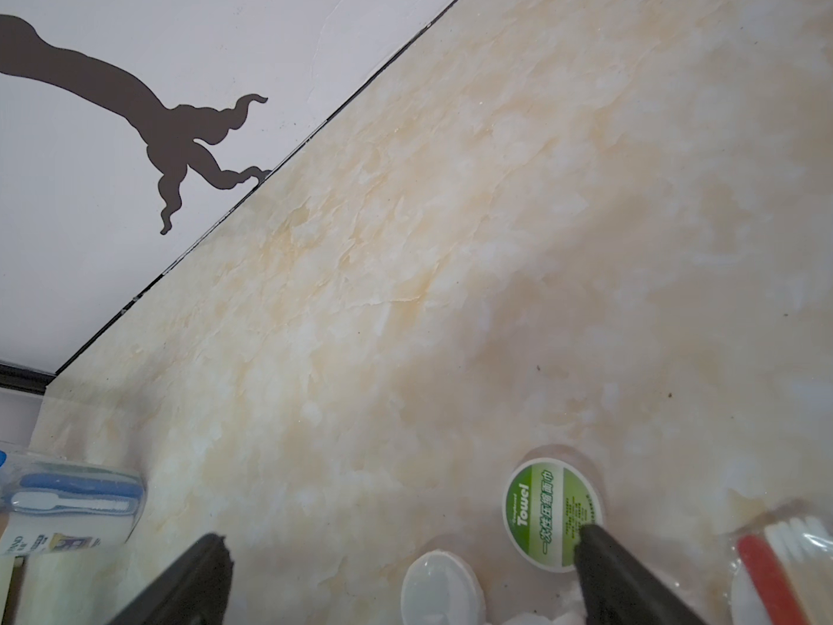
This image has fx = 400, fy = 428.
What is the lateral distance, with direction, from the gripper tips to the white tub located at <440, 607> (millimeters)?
Looks like 19 mm right.
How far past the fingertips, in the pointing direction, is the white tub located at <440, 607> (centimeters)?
Looks like 6.0 cm.
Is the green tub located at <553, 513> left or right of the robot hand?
Right, as far as I can tell.
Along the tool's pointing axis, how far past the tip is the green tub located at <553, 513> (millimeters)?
74 mm.
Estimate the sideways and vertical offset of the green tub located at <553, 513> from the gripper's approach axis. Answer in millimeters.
It's 73 mm right and 75 mm down in the gripper's frame.
